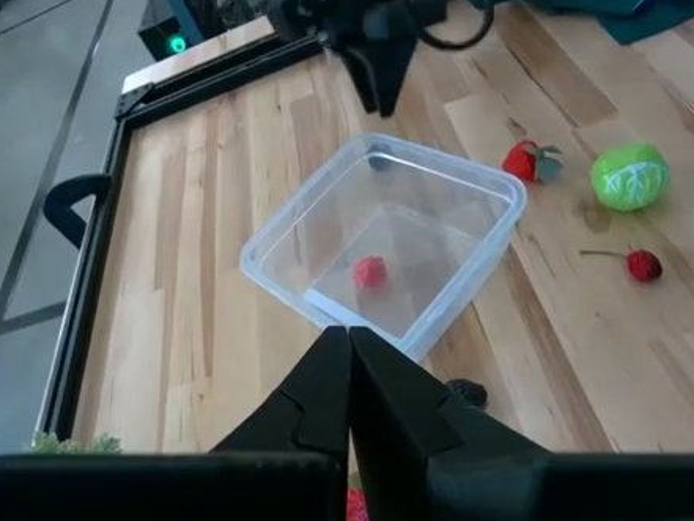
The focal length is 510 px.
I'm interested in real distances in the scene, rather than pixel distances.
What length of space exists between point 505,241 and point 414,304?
0.095 meters

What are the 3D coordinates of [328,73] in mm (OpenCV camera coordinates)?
(-25, -238, 648)

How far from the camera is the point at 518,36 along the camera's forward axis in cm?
57.3

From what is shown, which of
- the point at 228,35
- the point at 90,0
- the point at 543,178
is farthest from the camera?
the point at 90,0

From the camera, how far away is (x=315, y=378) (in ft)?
0.256

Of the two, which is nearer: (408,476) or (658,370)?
(408,476)

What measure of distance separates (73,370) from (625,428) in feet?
1.445

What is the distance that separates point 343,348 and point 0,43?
5331 millimetres

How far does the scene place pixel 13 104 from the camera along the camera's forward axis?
3.247 metres

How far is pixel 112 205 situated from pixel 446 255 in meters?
0.420

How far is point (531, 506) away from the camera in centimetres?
3.9

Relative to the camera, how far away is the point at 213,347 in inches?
16.81

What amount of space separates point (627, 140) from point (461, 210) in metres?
0.146

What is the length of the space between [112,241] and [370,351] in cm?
55.6

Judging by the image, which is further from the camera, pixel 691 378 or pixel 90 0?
pixel 90 0

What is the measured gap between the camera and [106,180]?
0.616m

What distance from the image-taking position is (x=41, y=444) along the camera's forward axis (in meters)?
0.283

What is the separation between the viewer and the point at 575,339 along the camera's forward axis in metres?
0.350

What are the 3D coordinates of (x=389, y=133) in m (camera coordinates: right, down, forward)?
(0.044, -0.134, 0.543)

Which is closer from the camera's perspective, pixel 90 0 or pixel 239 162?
pixel 239 162

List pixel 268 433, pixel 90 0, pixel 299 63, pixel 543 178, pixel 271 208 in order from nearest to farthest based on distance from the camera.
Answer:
pixel 268 433 → pixel 543 178 → pixel 271 208 → pixel 299 63 → pixel 90 0

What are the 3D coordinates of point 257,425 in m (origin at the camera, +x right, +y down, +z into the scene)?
(-0.011, 0.021, 0.063)

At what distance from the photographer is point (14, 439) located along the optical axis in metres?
1.560
